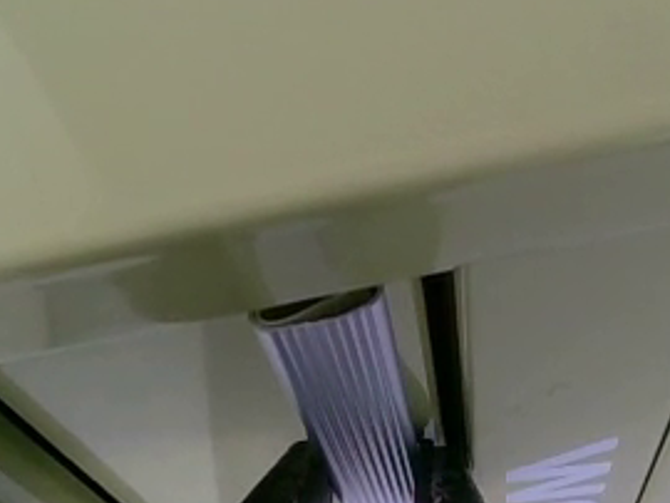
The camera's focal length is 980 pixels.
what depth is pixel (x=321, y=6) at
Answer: 8.8 centimetres
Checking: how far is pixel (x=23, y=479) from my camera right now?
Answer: 15.2 centimetres
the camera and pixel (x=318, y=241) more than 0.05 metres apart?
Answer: yes
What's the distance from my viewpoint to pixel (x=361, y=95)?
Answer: 8.3 centimetres
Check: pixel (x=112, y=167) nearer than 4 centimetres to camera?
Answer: no
